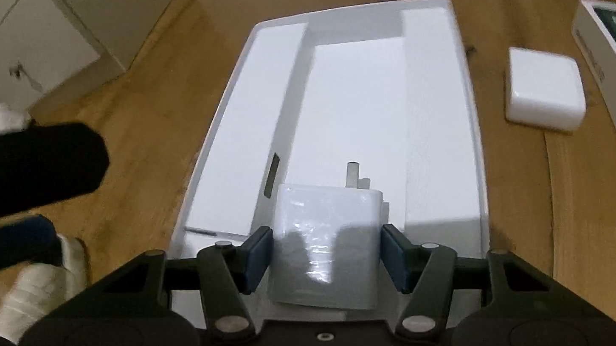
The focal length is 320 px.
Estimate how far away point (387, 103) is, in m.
0.217
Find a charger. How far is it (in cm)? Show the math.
Pixel: (327, 248)
Edge pixels: (320, 307), (331, 186)
Apparent size = √((331 − 320)² + (307 − 186)²) = 121 px
True size ≈ 5.1 cm
Distance = focal length × true size / apparent size = 320 × 5.1 / 121 = 13.5 cm
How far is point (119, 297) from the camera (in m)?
0.060
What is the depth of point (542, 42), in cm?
20.4
